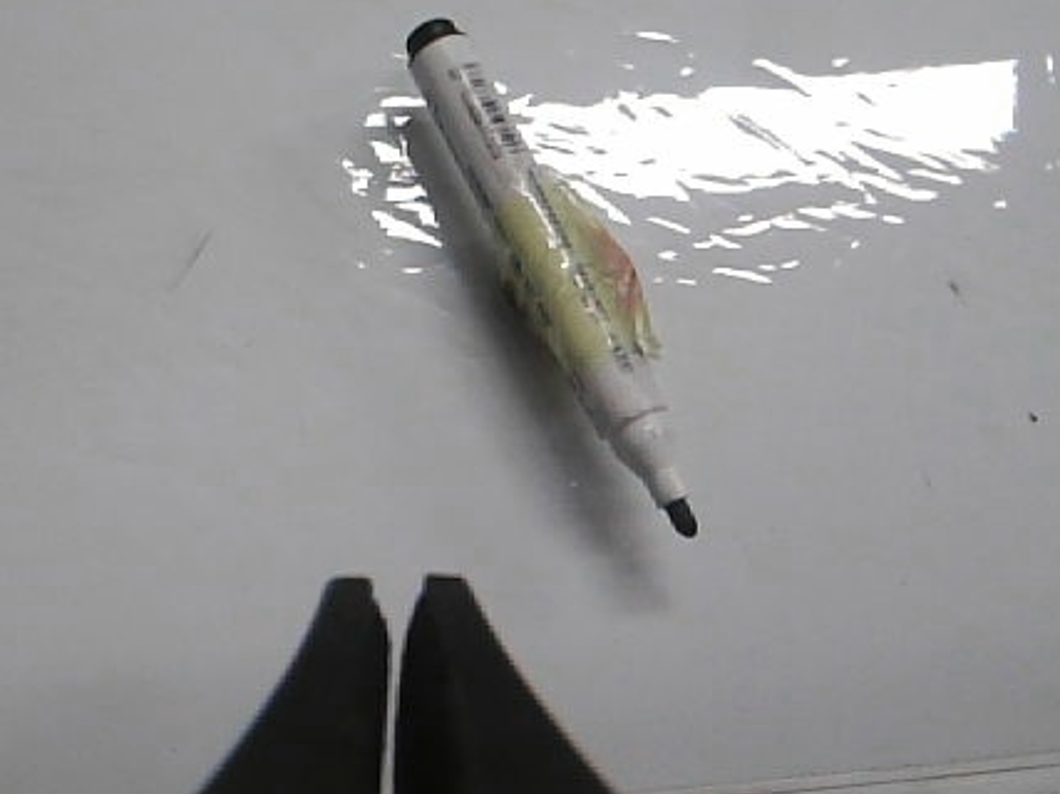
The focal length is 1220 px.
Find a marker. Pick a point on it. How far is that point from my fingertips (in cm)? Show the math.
Where the fingertips would meet: at (392, 665), depth ~ 11.6 cm
Marker: at (569, 269), depth ~ 26.3 cm
Forward = object depth - fingertip depth = 26.3 - 11.6 = 14.7 cm
Right of the fingertips ~ 3.8 cm
Down from the fingertips ~ -4.3 cm
Straight-line distance = sqrt(forward**2 + right**2 + down**2) = sqrt(14.7**2 + 3.8**2 + (-4.3)**2) = 15.8 cm
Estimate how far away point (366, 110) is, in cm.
30.4
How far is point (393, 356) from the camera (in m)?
0.28
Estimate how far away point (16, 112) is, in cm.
30.0
